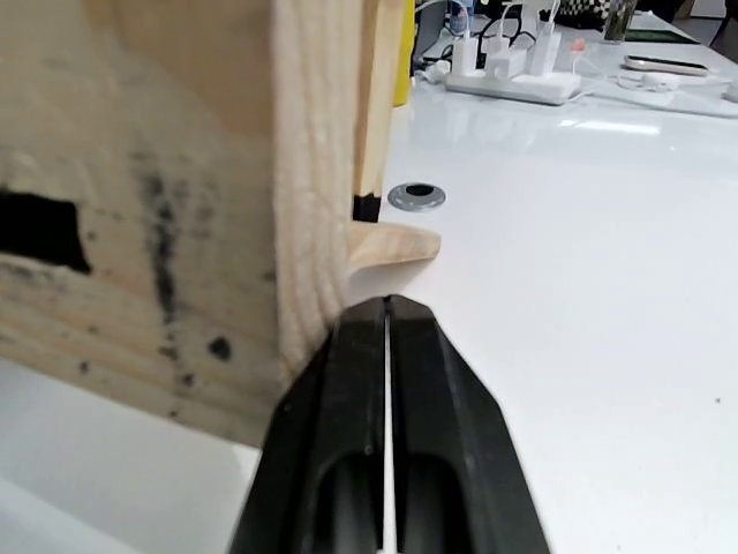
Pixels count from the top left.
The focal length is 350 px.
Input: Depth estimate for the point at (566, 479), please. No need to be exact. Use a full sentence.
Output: In camera coordinates, the point at (566, 479) has a depth of 16 cm.
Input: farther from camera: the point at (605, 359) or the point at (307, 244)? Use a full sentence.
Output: Between the point at (605, 359) and the point at (307, 244), the one lying at greater depth is the point at (605, 359).
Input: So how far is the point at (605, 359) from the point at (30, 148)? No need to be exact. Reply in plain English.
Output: Straight-line distance, the point at (605, 359) to the point at (30, 148): 26 cm.
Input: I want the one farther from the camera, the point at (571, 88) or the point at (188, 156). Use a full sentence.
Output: Between the point at (571, 88) and the point at (188, 156), the one lying at greater depth is the point at (571, 88).
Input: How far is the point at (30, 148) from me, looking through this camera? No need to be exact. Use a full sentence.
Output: The range from the camera to the point at (30, 148) is 7 cm.
